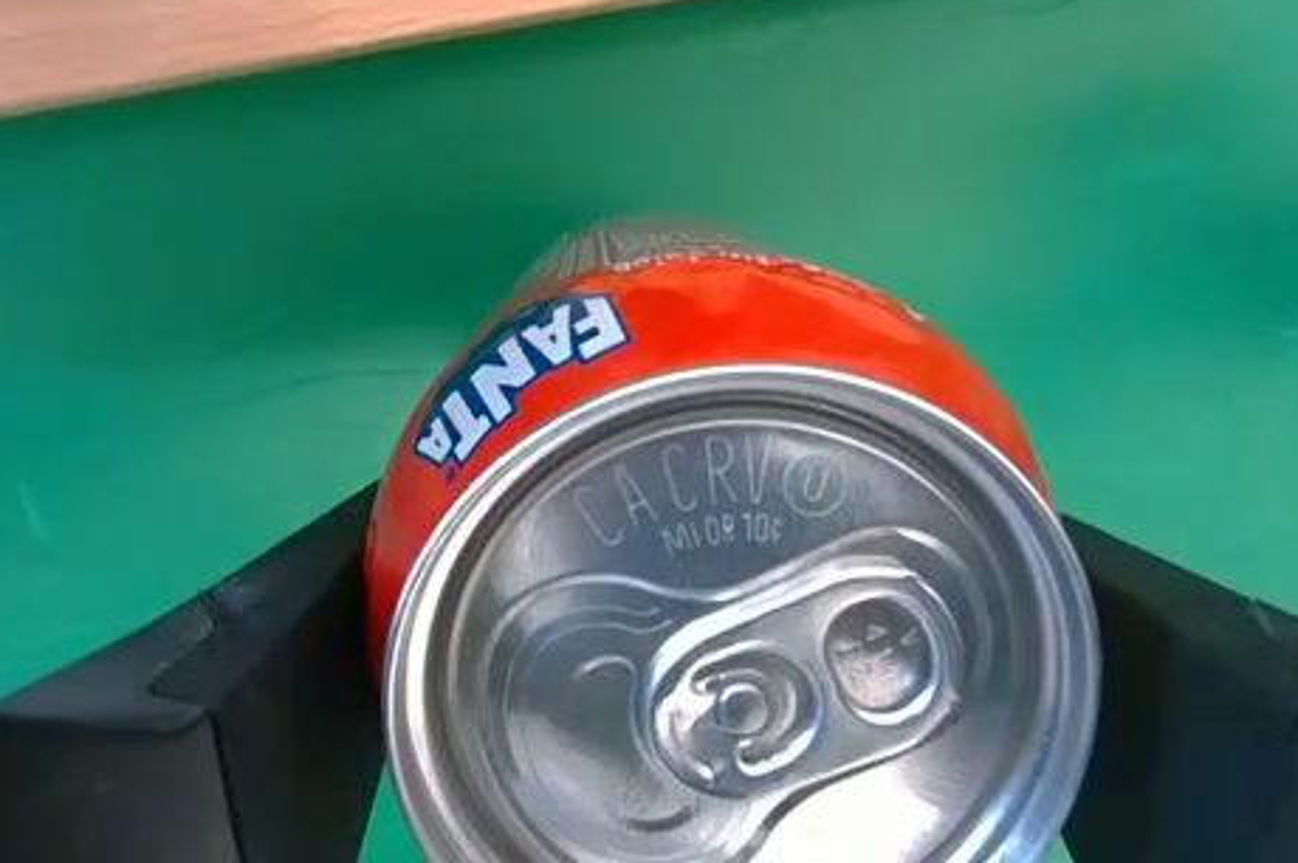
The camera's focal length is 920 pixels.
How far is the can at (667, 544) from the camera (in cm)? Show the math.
Actual span ≈ 5.5 cm
Opposite edges: (371, 544), (1065, 544)
Span in the image = 1065 - 371 = 694 px
Depth = focal length * actual span / span in the image = 920 * 5.5 / 694 = 7.3 cm
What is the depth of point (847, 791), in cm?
7.0
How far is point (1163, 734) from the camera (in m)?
0.071
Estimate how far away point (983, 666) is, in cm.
6.9
